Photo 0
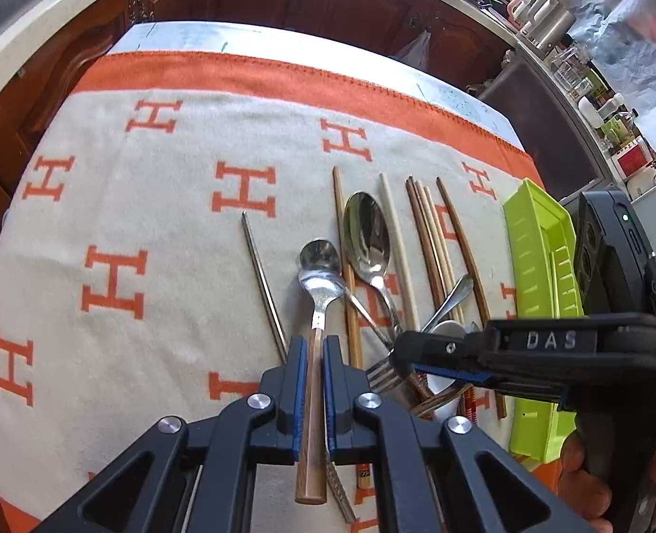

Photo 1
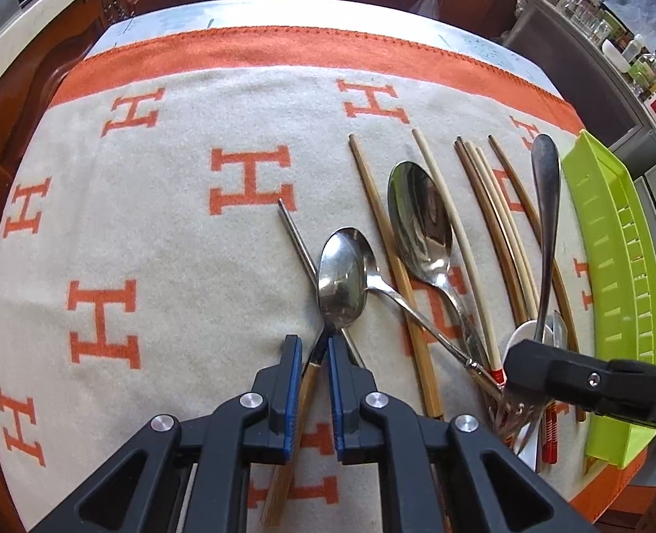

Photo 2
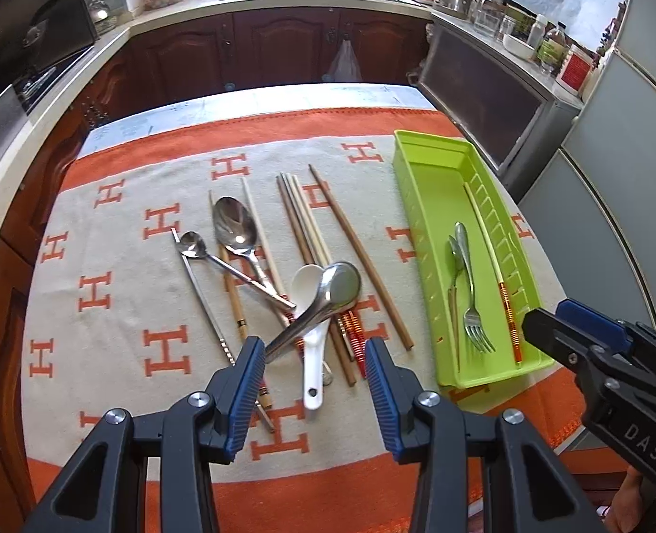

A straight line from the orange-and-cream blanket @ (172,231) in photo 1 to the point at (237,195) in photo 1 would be 3.9 cm long.
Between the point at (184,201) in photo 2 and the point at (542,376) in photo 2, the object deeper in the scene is the point at (184,201) in photo 2.
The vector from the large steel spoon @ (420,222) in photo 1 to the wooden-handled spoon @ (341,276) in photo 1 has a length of 4.8 cm.
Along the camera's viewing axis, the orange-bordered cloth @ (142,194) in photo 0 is 17.2 cm out.
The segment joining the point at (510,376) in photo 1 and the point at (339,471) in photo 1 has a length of 8.7 cm.
